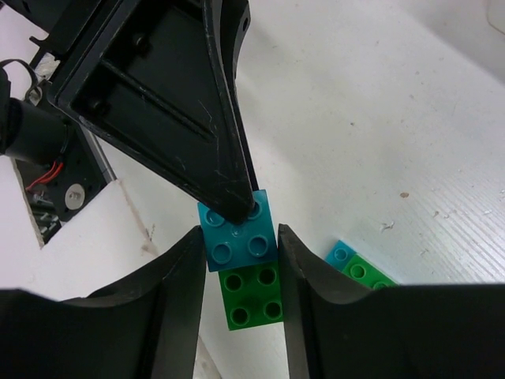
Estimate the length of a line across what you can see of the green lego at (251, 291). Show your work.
Actual span ≈ 2.7 cm
Edges: (247, 266), (258, 326)
Span in pixels = √((258 − 247)² + (326 − 266)²) = 61 px
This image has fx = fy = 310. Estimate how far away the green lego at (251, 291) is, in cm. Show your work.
Distance = focal length × actual span / span in pixels = 310 × 2.7 / 61 = 13.7 cm
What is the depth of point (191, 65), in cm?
12.4
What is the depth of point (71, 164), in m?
0.363
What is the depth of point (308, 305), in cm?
6.9
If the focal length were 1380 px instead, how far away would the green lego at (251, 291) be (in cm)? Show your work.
Distance = focal length × actual span / span in pixels = 1380 × 2.7 / 61 = 61.1 cm
